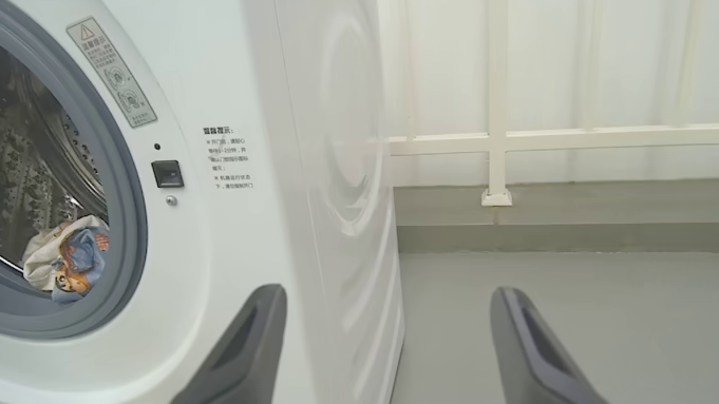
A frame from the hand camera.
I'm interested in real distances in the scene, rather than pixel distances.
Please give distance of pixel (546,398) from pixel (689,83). 123.5 centimetres
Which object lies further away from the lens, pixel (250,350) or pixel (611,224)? pixel (611,224)
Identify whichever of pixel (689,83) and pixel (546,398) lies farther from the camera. pixel (689,83)
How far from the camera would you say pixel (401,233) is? 118.6 centimetres
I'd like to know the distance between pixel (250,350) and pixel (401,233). 110.9 centimetres
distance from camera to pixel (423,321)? 93.6 centimetres
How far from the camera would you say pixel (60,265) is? 53.7 centimetres
